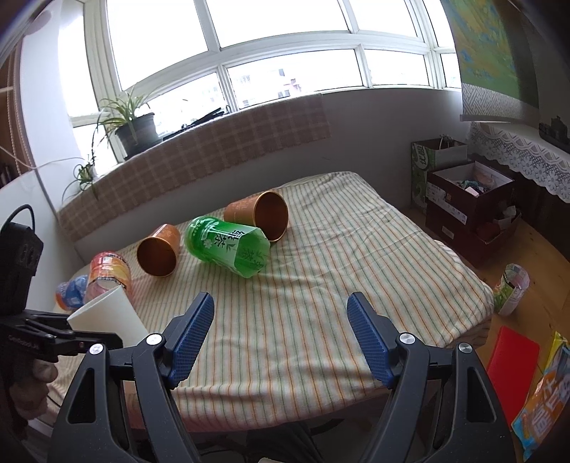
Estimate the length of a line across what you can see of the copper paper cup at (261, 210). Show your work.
Real span: about 8.4 cm
Endpoints: (238, 200), (288, 223)
Span in pixels = sqrt((288 - 238)^2 + (223 - 200)^2) = 55 px
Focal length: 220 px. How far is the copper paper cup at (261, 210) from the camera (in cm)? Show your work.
Distance from the camera = focal length * real span / span in pixels = 220 * 8.4 / 55 = 33.6 cm
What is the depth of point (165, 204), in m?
0.547
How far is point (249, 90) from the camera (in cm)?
107.2
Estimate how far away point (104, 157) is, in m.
0.878
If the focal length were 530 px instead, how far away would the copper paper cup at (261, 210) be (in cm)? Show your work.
Distance from the camera = focal length * real span / span in pixels = 530 * 8.4 / 55 = 80.9 cm
